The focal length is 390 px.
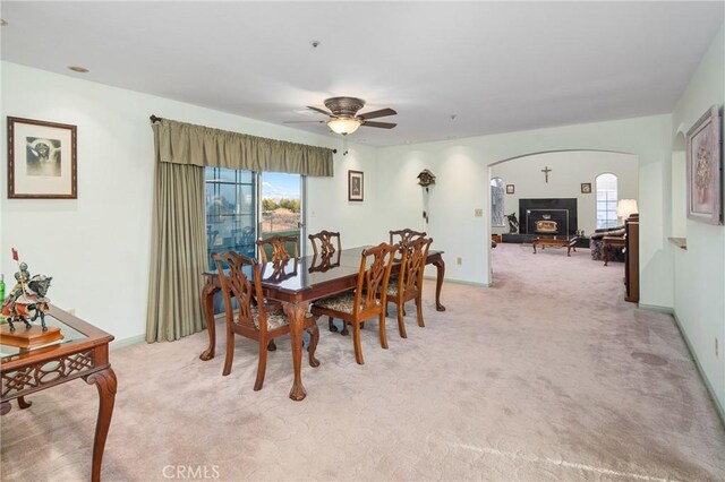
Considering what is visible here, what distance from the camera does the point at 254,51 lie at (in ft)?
8.87

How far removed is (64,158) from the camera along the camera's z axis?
3.15m

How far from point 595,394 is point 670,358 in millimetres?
1113

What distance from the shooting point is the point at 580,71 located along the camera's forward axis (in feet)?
10.3

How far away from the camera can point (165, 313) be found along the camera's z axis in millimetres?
3736

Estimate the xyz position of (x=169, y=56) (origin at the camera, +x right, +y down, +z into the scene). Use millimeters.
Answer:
(-1385, -1328, 2768)

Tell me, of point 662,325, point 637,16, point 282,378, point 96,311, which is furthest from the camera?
point 662,325

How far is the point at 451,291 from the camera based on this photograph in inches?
225

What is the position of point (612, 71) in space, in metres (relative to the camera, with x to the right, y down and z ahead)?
(2.03, -1.37, 3.13)

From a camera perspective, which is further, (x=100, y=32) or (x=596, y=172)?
(x=596, y=172)

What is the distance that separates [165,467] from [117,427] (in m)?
0.57

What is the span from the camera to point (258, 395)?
260 cm

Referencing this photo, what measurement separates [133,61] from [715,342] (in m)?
4.45

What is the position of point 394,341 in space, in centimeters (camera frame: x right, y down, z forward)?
(30, 94, 362)

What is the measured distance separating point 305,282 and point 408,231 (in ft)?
7.40

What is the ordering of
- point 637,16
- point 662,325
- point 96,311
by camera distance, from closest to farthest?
point 637,16 → point 96,311 → point 662,325

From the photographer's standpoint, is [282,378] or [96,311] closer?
[282,378]

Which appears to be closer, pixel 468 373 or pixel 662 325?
pixel 468 373

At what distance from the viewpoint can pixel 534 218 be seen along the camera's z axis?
12391 mm

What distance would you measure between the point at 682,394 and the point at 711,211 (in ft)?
4.00

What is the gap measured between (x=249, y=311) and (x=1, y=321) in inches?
52.4

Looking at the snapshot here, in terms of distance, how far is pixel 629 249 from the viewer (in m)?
4.89

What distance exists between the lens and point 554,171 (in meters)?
12.1
